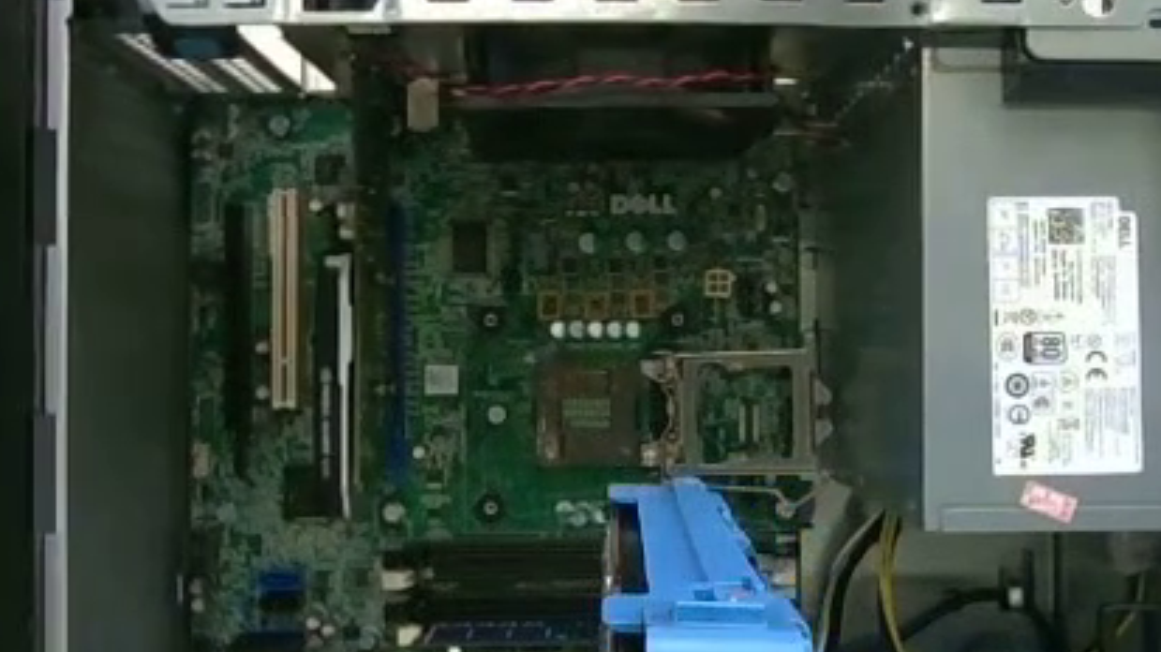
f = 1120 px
Q1. Compared with 9 centimeters, is the processor chip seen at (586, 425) wider?
1) Yes 2) No
A1. 2) No

Q2. Judging by the image, which way, down or up, should the green circuit board seen at (484, 304) go to reach the processor chip?
1) up 2) down
A2. 2) down

